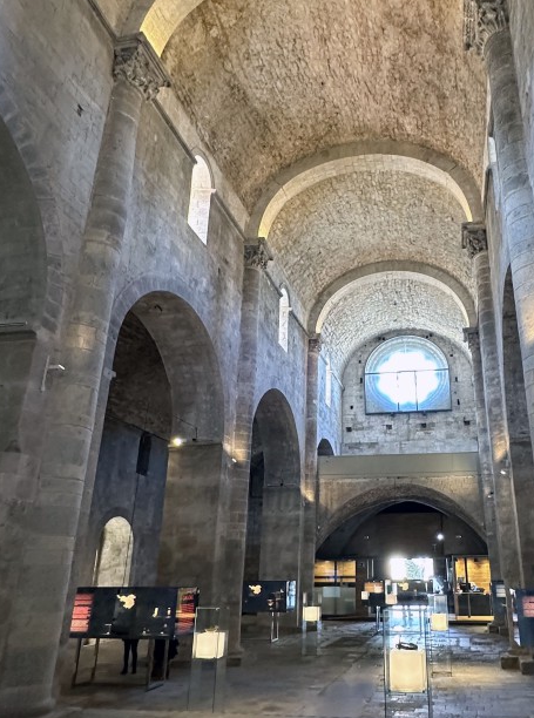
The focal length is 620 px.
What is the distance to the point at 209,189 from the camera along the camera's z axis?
1448cm

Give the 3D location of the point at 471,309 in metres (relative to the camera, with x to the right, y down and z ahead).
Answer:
(7.29, -1.79, 21.57)

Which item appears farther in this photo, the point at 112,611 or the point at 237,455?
the point at 237,455

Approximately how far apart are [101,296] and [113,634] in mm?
4855

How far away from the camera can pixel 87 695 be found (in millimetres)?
9090

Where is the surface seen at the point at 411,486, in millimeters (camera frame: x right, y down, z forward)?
(5375, 4717, 22801)

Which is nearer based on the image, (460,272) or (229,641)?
(229,641)

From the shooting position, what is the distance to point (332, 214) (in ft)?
65.5

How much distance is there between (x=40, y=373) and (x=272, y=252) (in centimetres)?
1137

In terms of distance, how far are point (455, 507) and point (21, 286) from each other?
18739mm

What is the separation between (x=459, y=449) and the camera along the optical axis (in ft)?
94.3

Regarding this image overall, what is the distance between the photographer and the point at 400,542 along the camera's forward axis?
2964 centimetres

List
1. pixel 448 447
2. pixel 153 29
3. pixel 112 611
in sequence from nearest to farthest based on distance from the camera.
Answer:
1. pixel 112 611
2. pixel 153 29
3. pixel 448 447

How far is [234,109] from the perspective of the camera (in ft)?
47.7

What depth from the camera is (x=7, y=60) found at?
7.91 m

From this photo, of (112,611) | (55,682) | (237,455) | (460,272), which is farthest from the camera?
(460,272)

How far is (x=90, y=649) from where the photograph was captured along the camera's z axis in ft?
50.2

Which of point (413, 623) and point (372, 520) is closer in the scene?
point (413, 623)

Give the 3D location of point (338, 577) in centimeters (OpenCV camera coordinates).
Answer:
(301, 910, 2587)

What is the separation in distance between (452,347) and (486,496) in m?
12.7

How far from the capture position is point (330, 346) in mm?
27561

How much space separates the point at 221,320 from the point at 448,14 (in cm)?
812

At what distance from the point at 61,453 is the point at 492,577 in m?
14.6
